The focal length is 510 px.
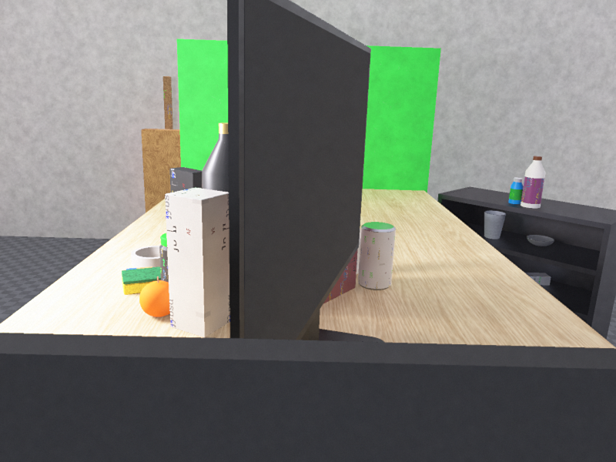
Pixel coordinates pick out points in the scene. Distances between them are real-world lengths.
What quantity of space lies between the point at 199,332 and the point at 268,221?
0.41 m

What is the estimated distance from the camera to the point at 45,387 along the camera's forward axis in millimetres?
230

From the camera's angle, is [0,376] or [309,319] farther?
[309,319]

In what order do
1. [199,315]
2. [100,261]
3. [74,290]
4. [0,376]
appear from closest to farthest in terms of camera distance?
[0,376] → [199,315] → [74,290] → [100,261]

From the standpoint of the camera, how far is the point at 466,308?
0.91 meters

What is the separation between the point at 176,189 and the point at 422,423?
3.290ft

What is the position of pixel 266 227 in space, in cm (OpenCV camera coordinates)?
(-3.4, -0.3, 41.3)

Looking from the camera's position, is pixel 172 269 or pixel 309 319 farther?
pixel 172 269

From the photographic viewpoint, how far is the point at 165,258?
872 millimetres

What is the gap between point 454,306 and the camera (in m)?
0.92

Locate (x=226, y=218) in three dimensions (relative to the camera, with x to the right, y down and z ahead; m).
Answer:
(-0.124, -0.019, 0.773)

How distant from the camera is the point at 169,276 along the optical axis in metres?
0.78

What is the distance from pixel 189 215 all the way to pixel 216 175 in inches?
4.41

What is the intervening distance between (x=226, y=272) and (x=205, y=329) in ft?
0.30

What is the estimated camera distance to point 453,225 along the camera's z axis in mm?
1491

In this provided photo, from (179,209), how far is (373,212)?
97.0 centimetres

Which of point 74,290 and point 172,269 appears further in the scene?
point 74,290

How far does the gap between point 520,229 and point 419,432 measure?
208.4cm

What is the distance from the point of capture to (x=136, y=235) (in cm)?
129.1

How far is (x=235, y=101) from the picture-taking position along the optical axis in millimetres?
337

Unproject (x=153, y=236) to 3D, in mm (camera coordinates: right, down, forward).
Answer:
(-393, 13, 1289)

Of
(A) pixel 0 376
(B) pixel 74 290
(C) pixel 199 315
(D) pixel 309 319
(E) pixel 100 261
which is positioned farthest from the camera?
(E) pixel 100 261

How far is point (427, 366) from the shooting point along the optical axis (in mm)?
228
